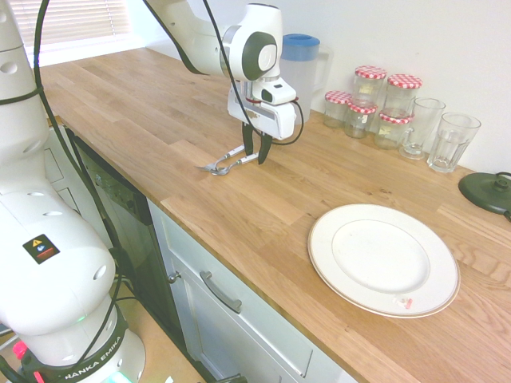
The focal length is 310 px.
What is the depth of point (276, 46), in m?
0.598
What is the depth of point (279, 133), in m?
0.682
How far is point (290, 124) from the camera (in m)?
0.683
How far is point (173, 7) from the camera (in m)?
0.490
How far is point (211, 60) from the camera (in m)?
0.576
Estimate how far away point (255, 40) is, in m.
0.545
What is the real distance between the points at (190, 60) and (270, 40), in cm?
15.6
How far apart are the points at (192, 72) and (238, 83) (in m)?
0.149
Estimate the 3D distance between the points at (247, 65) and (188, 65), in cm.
13.1
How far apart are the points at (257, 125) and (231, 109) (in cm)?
10.1
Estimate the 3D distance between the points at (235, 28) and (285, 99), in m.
0.168
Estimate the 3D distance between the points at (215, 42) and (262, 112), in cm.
19.2
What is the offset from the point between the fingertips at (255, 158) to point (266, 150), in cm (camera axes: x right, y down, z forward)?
2.5, -1.4, -4.8
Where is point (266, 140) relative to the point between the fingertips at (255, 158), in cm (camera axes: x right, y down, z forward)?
2.4, -3.4, -7.3
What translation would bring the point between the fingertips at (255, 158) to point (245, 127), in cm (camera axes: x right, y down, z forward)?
-2.6, -7.4, -3.2
